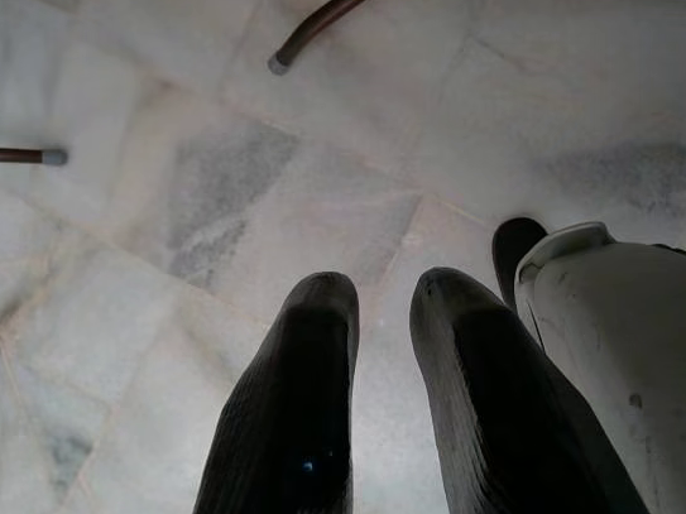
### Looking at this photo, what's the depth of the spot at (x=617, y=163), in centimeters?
about 60.0 centimeters

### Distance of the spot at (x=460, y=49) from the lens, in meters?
about 0.639 meters

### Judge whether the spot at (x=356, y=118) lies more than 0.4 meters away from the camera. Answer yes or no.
yes

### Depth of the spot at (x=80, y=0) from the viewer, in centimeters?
about 83.1 centimeters

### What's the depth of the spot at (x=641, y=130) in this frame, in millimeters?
about 594 millimeters

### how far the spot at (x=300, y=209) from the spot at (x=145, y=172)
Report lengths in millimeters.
about 255 millimeters

